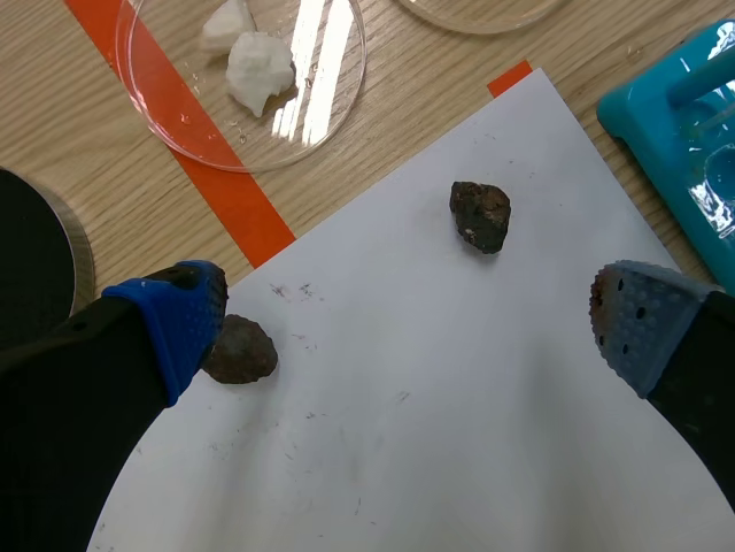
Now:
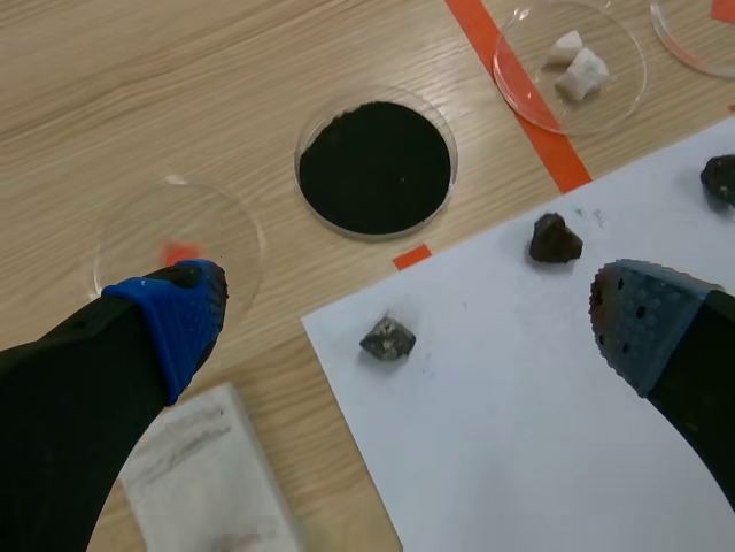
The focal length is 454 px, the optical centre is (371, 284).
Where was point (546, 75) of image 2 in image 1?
[211, 78]
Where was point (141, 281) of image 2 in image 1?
on the gripper
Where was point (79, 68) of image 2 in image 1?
out of view
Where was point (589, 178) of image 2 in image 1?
[291, 236]
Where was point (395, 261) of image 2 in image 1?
hidden
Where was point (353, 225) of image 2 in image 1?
out of view
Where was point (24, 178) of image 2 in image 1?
out of view
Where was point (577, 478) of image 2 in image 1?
out of view
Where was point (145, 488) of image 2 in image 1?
out of view
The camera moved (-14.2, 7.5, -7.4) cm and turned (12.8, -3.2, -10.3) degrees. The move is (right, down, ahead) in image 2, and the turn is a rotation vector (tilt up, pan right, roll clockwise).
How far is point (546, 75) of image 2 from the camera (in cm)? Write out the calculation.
Match in image 1: (211, 78)
Lens distortion: small
Corrected for the turn = (211, 78) rotated by (-12.8, 3.2, 10.3) degrees = (277, 172)
Shift in x = 277 - 546 = -269 px
Pixels from centre = 277 - 371 = -94 px
Depth = (focal length * move right - pixels from centre * move ahead) / shift = (454 * (-14.2) - (-94) * (-7.4)) / (-269) = (-6446.8 - 695.6) / (-269) = -7142.4 / (-269) = 26.6 cm
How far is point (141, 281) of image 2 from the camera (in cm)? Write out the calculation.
Match in image 1: it moves with the camera, so can't triangulate
Estimated depth ≈ 8.6 cm
